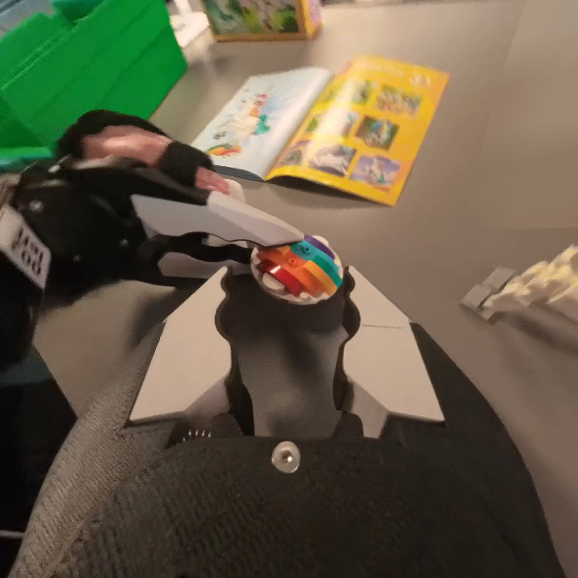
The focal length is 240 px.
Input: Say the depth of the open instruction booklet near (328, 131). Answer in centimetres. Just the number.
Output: 22
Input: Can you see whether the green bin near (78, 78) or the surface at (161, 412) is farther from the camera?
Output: green bin near (78, 78)
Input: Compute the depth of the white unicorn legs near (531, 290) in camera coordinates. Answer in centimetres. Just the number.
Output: 11
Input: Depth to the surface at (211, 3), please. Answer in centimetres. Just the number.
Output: 37
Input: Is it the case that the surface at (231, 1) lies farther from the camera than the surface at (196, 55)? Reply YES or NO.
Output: NO
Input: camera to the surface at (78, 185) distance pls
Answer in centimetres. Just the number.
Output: 13
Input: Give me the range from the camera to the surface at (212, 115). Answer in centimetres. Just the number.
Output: 31
